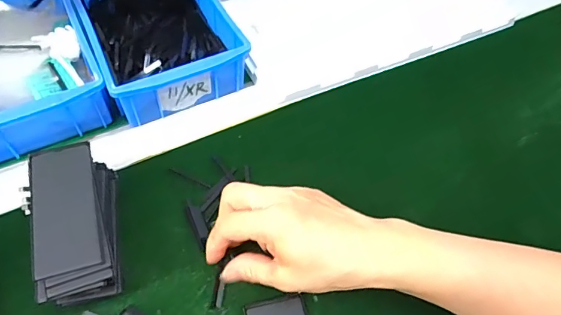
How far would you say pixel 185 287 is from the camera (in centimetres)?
32.7

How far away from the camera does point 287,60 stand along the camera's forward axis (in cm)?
46.5

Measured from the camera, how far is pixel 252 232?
29.7cm

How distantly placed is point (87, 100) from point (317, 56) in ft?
0.789

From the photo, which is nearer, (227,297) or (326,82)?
(227,297)

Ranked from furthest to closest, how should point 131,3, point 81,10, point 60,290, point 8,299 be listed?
point 131,3 > point 81,10 > point 8,299 > point 60,290

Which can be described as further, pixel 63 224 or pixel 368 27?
pixel 368 27

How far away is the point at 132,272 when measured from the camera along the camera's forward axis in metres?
0.328

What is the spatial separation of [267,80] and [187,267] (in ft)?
0.690

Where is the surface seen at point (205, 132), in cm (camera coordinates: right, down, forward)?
(-7.3, -2.4, 40.5)

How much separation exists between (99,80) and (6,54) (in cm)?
12.3

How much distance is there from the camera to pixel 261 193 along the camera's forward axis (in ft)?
1.014

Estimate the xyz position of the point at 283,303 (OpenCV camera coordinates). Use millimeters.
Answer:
(1, 109, 322)

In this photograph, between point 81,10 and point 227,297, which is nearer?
point 227,297

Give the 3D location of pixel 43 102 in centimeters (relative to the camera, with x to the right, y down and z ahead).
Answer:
(-19.3, -4.5, 33.5)

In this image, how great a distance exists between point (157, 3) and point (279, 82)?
172 millimetres

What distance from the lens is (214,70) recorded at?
396 millimetres

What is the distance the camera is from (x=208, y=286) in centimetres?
32.9

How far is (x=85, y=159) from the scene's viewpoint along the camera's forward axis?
31.5 centimetres

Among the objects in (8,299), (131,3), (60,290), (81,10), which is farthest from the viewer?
(131,3)

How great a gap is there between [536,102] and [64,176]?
1.517 ft

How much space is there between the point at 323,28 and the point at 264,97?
12.6cm

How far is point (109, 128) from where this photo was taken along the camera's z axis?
402 millimetres
